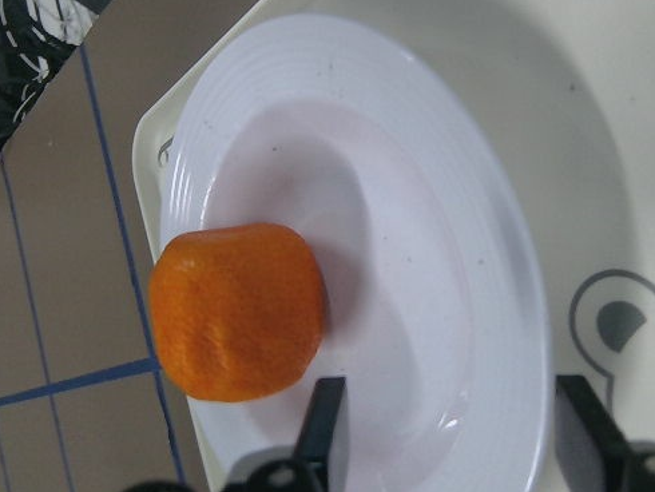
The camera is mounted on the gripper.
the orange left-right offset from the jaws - 74 millimeters left
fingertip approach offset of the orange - 72 millimeters
